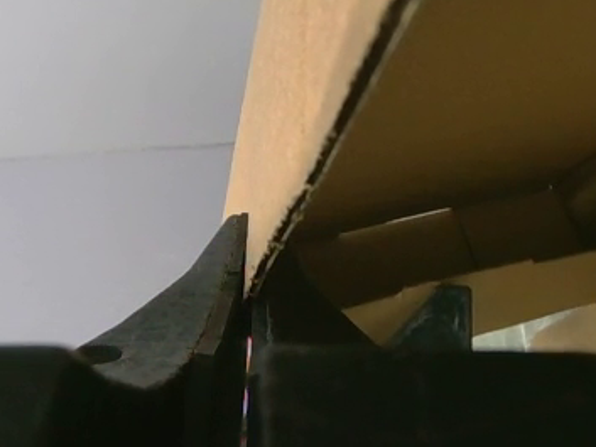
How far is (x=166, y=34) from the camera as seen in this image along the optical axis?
712mm

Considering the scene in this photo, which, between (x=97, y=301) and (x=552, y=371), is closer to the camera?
(x=552, y=371)

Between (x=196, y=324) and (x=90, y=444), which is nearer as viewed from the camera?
(x=90, y=444)

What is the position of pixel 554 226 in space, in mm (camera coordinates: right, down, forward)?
(113, 1, 298)

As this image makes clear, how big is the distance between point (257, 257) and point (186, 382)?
4.8cm

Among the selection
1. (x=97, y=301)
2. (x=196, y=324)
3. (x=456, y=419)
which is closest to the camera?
(x=456, y=419)

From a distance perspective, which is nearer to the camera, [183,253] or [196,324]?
[196,324]

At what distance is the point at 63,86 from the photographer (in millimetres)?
762

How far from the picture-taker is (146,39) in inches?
28.05

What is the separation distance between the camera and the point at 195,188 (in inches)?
34.80

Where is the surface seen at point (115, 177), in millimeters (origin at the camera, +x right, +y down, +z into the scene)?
(-242, -61, 875)

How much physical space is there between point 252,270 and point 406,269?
0.547ft

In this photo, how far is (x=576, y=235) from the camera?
30.6 centimetres

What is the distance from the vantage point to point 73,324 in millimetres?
789

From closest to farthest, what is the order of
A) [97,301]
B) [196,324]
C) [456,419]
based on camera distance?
[456,419]
[196,324]
[97,301]

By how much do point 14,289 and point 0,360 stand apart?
0.831 m

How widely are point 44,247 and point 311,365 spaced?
33.46 inches

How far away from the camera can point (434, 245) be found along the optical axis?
0.275m

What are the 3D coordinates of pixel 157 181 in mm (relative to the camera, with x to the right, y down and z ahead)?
(-187, -57, 882)

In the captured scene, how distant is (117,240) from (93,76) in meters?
0.209

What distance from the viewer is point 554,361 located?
35mm

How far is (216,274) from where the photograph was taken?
10.8 cm

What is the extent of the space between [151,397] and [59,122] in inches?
33.36
